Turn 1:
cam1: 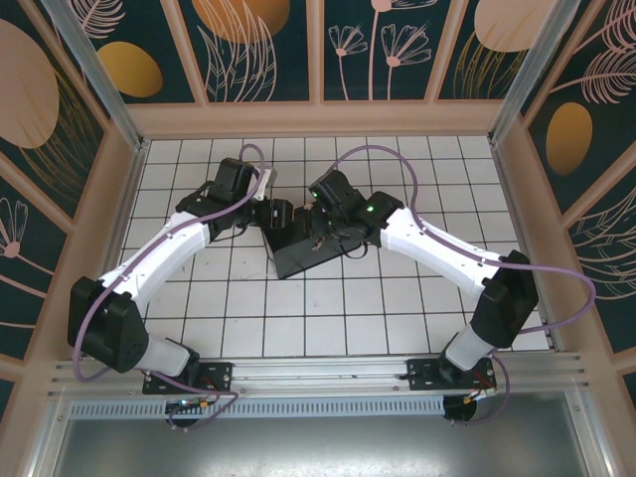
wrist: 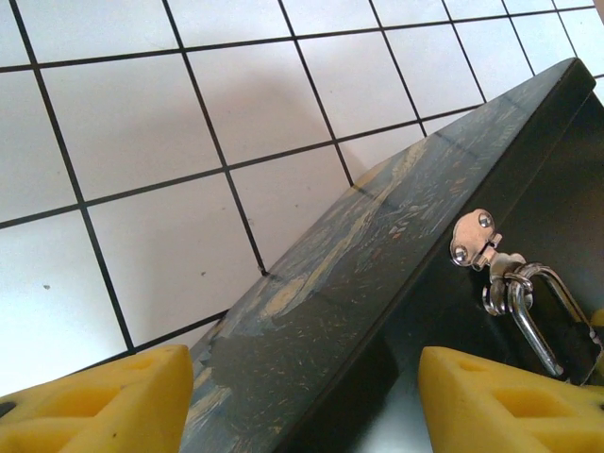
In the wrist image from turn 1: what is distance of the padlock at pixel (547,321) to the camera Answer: Somewhere near 5.1 in.
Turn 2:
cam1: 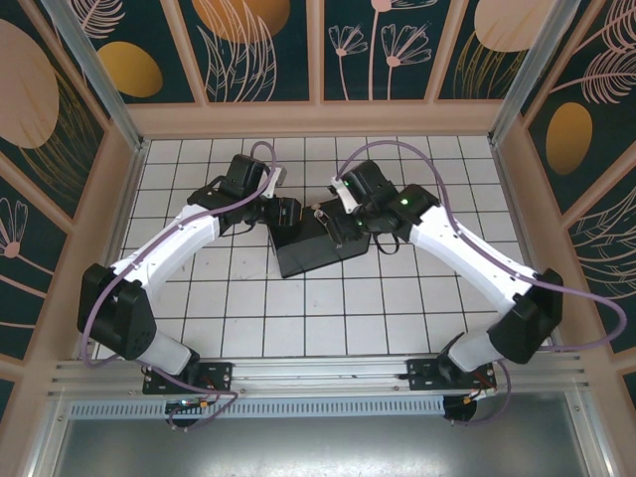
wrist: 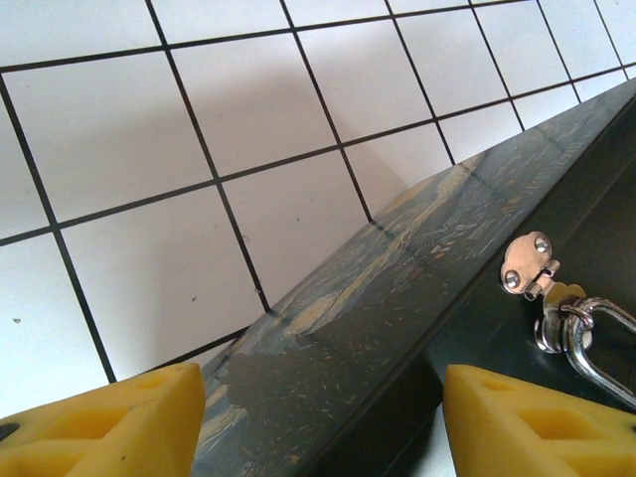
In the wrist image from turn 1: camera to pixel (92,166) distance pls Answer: About 9.8 in from the camera.
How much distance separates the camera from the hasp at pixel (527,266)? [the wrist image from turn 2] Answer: Roughly 4.4 in.
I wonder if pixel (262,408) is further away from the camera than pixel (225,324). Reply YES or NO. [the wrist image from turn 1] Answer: NO.
